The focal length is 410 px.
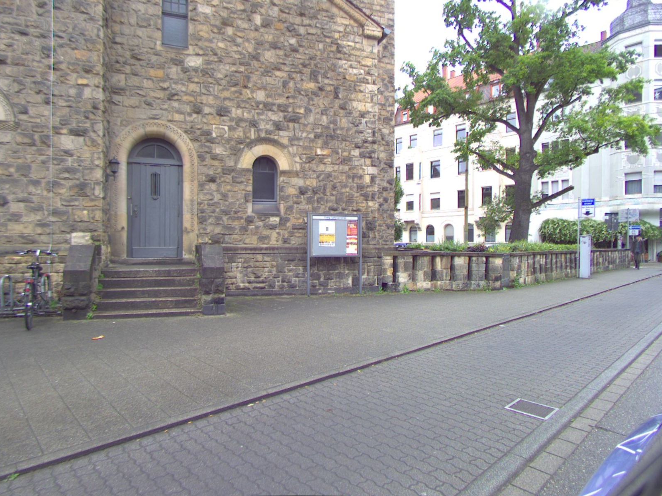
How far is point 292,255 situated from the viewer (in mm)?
10167

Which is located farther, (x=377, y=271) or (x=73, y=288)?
(x=377, y=271)

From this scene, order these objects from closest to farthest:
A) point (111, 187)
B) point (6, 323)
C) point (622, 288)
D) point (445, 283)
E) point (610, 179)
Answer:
point (6, 323) < point (111, 187) < point (445, 283) < point (622, 288) < point (610, 179)

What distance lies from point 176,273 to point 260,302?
1838 mm

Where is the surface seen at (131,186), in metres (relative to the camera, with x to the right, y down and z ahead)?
(-4.61, -1.36, 9.13)

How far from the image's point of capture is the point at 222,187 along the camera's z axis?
9.62 meters

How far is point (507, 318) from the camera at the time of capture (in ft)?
26.4

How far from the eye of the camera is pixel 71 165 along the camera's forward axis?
7537mm

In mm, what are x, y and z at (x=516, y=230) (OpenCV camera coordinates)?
(11488, -1085, 26500)

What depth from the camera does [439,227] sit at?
48.7 meters

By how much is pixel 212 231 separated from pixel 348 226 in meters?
3.38

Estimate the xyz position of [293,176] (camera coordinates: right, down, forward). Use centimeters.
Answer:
(-96, -173, 1027)

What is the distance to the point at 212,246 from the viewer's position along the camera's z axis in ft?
25.4

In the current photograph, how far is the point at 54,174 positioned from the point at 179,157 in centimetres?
277

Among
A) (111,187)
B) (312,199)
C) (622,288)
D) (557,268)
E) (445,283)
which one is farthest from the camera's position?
(557,268)

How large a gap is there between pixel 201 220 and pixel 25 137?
3693 mm

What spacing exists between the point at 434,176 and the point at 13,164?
46.2 m

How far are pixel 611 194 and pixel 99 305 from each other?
4179 centimetres

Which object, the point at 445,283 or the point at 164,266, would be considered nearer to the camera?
the point at 164,266

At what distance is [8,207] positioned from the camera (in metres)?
7.17

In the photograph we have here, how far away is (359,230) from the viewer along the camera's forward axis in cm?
1055

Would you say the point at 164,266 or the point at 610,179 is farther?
the point at 610,179

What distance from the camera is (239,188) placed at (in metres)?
9.78
